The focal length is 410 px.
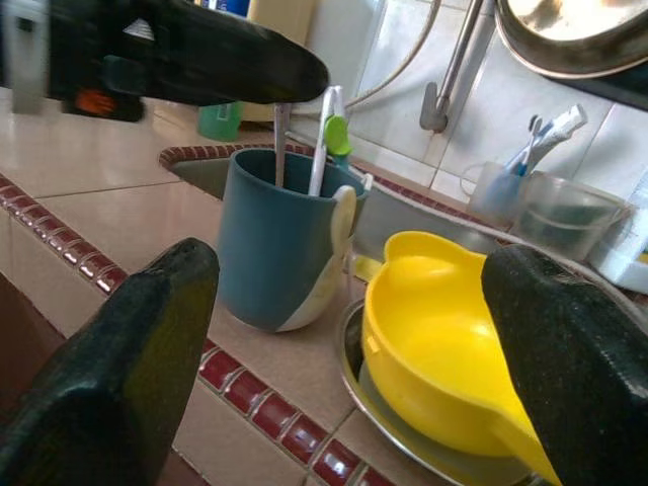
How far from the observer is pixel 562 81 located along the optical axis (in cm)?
56.7

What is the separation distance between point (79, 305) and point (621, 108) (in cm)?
66.9

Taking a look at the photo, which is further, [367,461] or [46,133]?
[46,133]

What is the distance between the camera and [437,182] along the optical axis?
698mm

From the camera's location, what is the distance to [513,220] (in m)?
0.56

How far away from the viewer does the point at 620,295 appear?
49.1 centimetres

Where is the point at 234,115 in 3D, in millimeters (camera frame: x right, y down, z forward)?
(-135, -180, 602)

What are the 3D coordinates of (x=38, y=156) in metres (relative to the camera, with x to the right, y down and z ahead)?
(-0.276, -0.078, 0.388)

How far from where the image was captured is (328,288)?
0.773ft

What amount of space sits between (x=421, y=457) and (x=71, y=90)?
0.636ft

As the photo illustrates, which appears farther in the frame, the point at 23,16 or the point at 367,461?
the point at 367,461

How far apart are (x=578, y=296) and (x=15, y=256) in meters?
0.38

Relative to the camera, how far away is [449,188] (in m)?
0.69

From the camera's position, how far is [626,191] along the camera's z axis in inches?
22.28

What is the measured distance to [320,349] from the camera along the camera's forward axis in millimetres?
246

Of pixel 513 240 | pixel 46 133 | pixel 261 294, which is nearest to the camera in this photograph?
pixel 261 294

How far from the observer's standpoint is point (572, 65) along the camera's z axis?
1.724 feet

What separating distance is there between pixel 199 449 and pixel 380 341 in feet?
0.44

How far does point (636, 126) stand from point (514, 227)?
0.21 m

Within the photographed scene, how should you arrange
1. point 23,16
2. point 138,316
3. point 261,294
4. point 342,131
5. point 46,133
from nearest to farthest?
point 138,316 → point 23,16 → point 261,294 → point 342,131 → point 46,133

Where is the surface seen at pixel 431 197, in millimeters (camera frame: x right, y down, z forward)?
(171, -63, 650)

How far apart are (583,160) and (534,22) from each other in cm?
20.5

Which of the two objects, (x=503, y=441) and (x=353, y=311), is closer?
(x=503, y=441)
